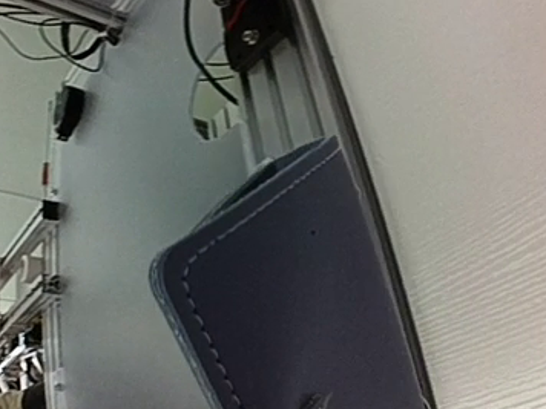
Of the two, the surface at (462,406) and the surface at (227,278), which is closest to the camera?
surface at (227,278)
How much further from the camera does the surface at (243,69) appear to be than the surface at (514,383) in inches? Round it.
8
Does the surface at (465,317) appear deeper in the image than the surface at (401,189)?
Nope.
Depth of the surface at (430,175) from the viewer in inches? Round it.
12
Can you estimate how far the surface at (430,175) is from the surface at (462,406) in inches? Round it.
5
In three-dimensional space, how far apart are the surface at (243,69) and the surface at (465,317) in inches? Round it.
11
